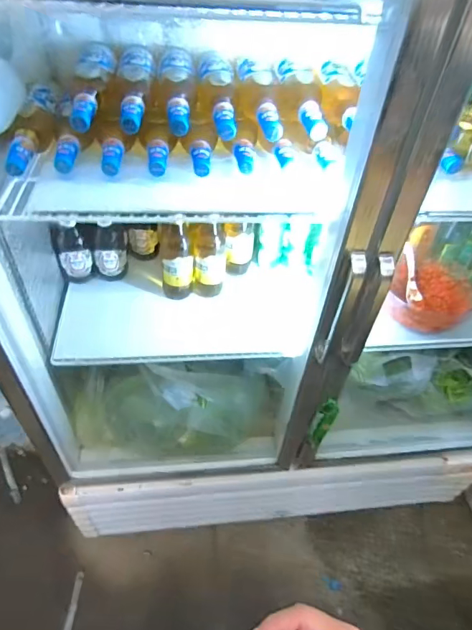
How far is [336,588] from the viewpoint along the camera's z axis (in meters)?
1.258

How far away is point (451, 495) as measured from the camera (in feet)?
4.302

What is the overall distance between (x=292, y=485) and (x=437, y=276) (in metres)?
0.730

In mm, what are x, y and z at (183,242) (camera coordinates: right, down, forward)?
(-110, -154, 904)

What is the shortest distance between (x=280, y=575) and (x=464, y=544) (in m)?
0.585

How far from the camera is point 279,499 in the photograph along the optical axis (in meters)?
1.336

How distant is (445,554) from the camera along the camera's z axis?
1335 millimetres

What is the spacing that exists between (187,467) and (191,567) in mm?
460

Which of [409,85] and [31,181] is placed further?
[31,181]

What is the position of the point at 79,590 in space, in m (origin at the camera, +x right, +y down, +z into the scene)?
(-0.444, 0.785, 1.217)

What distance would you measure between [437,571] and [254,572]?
566 mm

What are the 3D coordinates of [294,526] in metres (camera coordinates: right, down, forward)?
(0.188, 0.679, 1.374)

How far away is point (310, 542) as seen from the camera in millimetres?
1368

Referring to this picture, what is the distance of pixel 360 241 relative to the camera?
1.943ft

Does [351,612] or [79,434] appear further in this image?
[351,612]

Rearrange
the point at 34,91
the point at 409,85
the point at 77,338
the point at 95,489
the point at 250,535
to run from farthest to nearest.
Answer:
1. the point at 250,535
2. the point at 95,489
3. the point at 77,338
4. the point at 34,91
5. the point at 409,85

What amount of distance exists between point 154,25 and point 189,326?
59.6 cm

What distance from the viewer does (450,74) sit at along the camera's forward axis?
17.42 inches

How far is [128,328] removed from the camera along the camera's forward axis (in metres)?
0.963

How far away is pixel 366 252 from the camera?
0.604m

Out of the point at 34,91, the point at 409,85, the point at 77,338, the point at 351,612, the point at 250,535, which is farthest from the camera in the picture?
the point at 250,535

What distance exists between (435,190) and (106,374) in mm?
860

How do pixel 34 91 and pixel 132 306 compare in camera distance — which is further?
pixel 132 306
